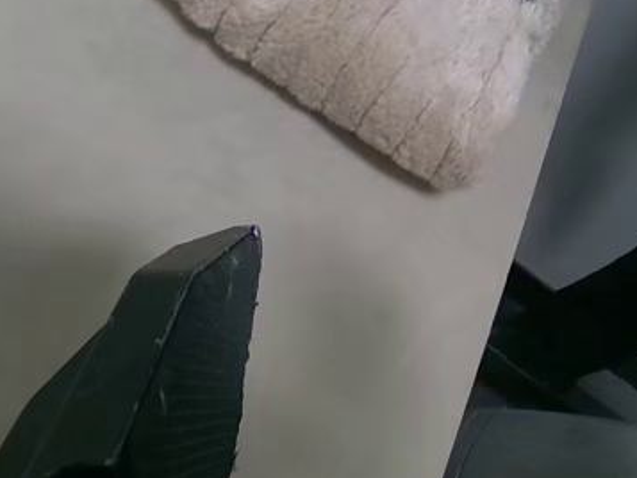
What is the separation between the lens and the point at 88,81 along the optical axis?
16.4cm

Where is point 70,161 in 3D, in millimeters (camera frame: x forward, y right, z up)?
(151, -51, 16)

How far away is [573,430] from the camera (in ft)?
1.324

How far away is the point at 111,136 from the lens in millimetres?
159

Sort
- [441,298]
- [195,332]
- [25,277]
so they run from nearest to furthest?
[195,332] → [25,277] → [441,298]

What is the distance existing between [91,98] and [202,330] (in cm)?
9.9

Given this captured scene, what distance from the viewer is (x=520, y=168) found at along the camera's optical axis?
0.224 meters

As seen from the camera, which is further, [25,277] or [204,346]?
[25,277]

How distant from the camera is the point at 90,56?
0.167 m

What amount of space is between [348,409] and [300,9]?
0.102m

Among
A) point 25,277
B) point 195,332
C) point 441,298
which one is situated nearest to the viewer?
point 195,332

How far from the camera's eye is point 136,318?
74 millimetres

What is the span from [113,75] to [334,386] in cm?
8.7

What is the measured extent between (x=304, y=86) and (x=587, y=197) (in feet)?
2.594

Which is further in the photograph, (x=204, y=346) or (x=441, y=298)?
(x=441, y=298)

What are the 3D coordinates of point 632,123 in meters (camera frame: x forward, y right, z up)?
(0.820, 0.380, 0.139)

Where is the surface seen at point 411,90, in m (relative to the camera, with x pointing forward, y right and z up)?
(0.188, 0.025, 0.040)

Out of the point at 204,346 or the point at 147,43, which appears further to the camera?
the point at 147,43

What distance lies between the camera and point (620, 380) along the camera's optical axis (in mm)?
989

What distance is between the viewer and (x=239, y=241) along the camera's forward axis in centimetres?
9.8

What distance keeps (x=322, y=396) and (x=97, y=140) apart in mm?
73

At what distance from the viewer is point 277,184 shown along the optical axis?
17.4cm
